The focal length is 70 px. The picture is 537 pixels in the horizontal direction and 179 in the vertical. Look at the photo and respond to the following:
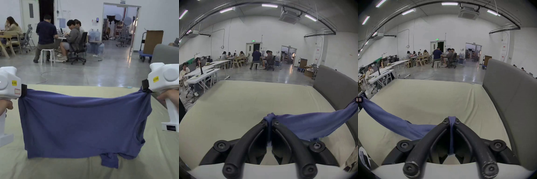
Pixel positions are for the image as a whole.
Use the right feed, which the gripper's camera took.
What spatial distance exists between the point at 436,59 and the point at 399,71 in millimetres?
2706

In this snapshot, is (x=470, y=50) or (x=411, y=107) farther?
(x=470, y=50)

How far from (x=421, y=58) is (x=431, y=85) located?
4261 mm

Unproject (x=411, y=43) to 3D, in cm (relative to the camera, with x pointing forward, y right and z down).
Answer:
(533.0, -397.1, -500.2)

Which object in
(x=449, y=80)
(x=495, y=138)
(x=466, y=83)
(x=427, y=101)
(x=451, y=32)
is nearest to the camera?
(x=495, y=138)

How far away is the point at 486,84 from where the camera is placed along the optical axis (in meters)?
0.946

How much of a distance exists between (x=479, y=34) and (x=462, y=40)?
1878mm

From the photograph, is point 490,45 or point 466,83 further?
point 490,45

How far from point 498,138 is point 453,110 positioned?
50.7 cm

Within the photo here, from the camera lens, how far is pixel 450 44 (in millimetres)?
5471

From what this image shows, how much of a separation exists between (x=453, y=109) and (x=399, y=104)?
64.3cm

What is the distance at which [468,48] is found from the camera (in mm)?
5728

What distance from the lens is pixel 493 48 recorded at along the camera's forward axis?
16.578ft

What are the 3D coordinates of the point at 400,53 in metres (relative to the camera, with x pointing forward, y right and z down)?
(5.862, -5.669, -4.318)

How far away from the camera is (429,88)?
0.977m

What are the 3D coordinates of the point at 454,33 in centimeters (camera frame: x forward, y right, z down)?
(483.3, 56.4, -533.9)

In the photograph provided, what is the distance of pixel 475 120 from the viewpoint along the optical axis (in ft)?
1.733

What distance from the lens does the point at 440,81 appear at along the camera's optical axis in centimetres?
118.6

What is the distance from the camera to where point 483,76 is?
309.7cm

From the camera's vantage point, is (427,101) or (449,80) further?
(449,80)

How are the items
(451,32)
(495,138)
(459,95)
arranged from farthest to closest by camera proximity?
(451,32) → (459,95) → (495,138)

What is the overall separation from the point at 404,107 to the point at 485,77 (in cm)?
126.9

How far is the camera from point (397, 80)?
125.2cm
